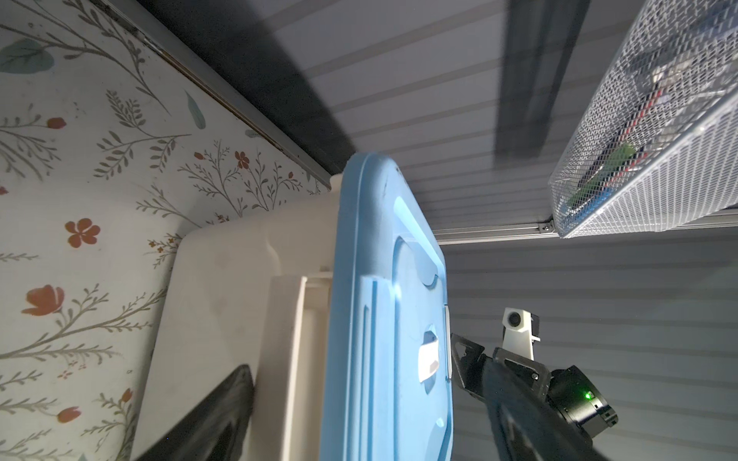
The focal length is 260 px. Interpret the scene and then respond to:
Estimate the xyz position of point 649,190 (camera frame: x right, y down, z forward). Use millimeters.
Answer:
(239, -32, 221)

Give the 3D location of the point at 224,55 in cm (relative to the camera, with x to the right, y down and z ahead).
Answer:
(-14.9, -16.9, 26.6)

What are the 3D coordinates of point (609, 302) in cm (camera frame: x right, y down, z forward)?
(60.2, 17.0, 64.8)

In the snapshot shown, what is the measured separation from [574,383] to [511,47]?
0.42m

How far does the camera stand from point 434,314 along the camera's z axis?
287 millimetres

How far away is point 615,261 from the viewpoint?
0.66 meters

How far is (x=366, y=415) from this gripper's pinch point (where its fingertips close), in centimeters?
1.9

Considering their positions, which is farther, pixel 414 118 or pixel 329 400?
pixel 414 118

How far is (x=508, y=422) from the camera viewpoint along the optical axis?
8.0 cm

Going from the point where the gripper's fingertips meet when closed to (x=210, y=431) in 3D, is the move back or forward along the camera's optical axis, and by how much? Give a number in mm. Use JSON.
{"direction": "back", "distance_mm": 25}

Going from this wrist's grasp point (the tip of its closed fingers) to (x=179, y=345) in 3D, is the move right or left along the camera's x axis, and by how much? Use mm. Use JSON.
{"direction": "left", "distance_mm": 127}

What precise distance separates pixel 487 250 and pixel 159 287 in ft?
2.58

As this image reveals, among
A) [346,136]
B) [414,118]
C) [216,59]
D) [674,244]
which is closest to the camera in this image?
[216,59]

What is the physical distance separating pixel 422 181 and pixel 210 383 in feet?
1.49

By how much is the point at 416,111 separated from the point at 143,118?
0.28m

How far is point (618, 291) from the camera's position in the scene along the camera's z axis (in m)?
0.65

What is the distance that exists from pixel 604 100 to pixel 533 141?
0.15 meters

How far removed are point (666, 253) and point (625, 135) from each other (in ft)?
2.22

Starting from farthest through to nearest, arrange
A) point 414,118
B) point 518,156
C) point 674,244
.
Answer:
point 674,244 > point 518,156 > point 414,118

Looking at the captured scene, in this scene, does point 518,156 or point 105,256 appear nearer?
point 105,256

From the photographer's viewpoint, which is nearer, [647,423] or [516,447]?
[516,447]

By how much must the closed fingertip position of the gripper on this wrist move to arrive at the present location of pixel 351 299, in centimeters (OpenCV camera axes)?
(-0.7, -2.4, 1.5)

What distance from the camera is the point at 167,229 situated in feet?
0.68

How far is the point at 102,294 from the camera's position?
0.17m

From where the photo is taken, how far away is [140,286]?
188mm

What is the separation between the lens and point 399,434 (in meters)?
0.14

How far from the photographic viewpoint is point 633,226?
12.15 inches
